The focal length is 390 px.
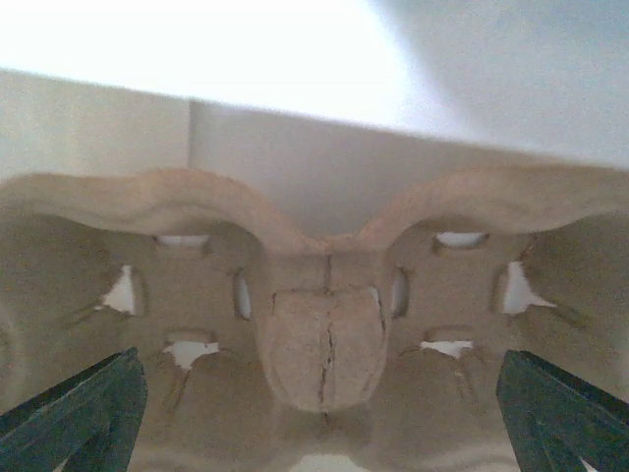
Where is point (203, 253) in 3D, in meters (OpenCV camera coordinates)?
(-0.042, 0.006, 0.150)

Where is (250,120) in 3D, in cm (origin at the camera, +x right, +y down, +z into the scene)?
(-2.2, -4.2, 13.7)

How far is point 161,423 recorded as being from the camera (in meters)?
0.134

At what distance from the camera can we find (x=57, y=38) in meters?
0.128

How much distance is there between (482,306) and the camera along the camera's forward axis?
15.9 centimetres

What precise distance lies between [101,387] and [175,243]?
0.253 feet

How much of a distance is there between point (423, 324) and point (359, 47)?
11.0 centimetres

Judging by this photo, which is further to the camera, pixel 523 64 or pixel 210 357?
pixel 210 357

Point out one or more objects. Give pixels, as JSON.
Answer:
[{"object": "brown pulp cup carrier", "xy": [324, 344]}]

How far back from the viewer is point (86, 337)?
13.7 centimetres

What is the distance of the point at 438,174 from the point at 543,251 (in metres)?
0.050

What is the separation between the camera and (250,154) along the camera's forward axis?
0.460ft

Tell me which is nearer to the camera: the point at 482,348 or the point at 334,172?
the point at 334,172

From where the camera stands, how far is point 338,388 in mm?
112

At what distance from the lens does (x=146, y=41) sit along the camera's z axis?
0.422 feet

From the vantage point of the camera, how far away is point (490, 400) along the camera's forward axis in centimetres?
14.3

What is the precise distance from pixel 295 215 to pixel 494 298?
0.089 metres
